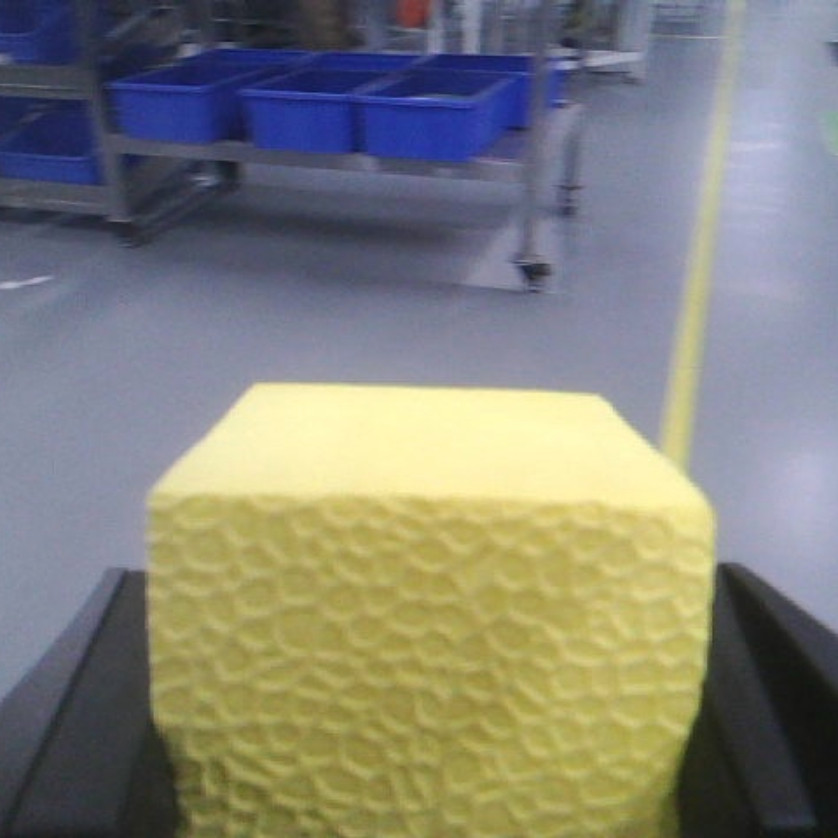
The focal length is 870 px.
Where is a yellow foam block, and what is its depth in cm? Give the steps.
Location: (426, 557)
Edge pixels: (149, 611), (711, 611)
Apparent size = 711 - 149 = 562 px
Physical size ≈ 5.5 cm
Distance from the camera = focal length × physical size / apparent size = 870 × 5.5 / 562 = 8.5 cm
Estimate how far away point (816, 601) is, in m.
1.467
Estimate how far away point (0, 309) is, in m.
2.591
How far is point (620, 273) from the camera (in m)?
2.635
